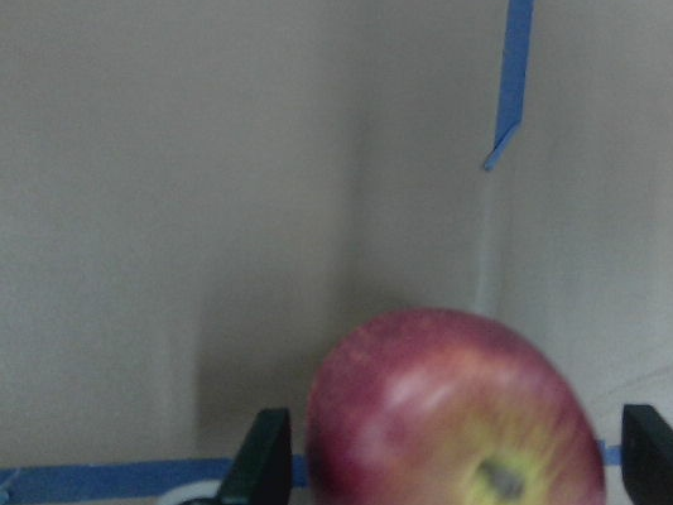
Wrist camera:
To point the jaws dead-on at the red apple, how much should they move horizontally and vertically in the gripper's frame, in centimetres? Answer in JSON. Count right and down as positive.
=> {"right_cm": -0.4, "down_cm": -0.6}
